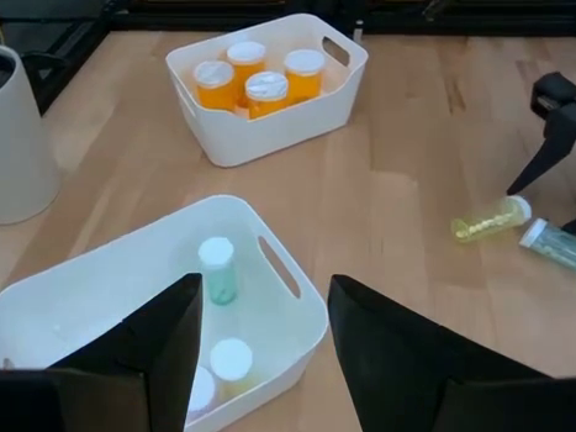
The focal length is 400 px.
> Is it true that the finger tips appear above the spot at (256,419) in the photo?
Yes.
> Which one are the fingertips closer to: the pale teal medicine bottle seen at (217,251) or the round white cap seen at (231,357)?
The round white cap is nearest.
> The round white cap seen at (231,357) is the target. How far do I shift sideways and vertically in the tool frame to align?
The in-plane displacement from the gripper axis to the round white cap seen at (231,357) amounts to 1.0 cm to the left and 10.4 cm down.
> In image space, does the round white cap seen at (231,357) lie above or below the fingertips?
In the photo, the round white cap seen at (231,357) is below the fingertips.
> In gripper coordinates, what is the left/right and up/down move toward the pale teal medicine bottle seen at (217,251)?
Move the gripper 2.0 cm to the left and 6.4 cm down.
